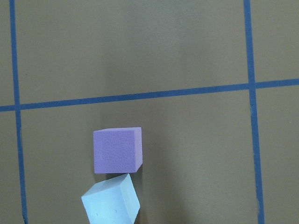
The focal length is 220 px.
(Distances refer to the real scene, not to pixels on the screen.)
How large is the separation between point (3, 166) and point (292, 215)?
49.6cm

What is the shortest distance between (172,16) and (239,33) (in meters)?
0.11

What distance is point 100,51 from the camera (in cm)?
36.7

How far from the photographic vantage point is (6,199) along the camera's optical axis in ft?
1.27

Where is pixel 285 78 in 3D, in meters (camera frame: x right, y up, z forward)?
(0.214, 0.051, 0.337)

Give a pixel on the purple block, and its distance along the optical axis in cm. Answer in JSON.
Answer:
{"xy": [117, 150], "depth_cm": 30.4}

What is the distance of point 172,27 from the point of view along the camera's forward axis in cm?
35.4

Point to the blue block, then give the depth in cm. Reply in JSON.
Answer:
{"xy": [111, 204], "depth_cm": 30.7}

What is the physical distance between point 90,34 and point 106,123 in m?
0.15

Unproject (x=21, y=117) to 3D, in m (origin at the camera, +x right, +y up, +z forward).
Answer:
(-0.228, -0.011, 0.383)

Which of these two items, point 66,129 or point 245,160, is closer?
point 245,160

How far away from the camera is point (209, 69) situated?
0.35 metres

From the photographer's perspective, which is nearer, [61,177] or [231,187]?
[231,187]

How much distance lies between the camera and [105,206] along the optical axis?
30.8 centimetres

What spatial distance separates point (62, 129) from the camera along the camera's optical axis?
37.5cm

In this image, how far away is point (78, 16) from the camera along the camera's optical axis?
1.213 ft

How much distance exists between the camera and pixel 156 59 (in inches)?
14.07

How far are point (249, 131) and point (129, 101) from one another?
0.20 m
